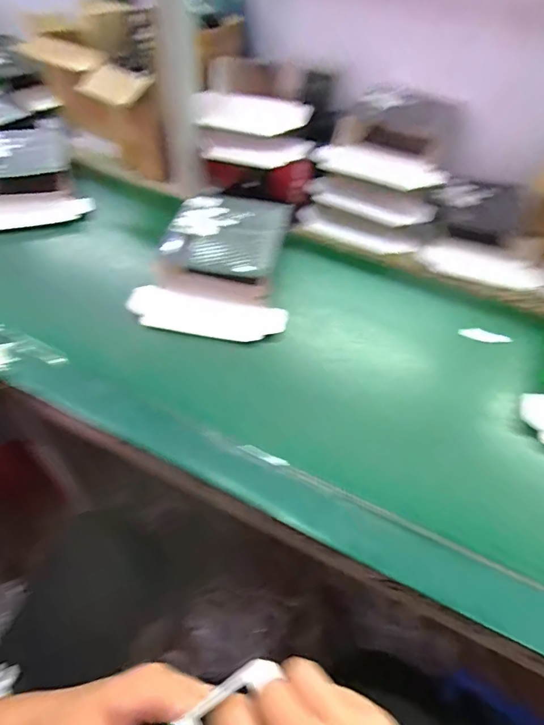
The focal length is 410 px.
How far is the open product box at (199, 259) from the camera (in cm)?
60.9
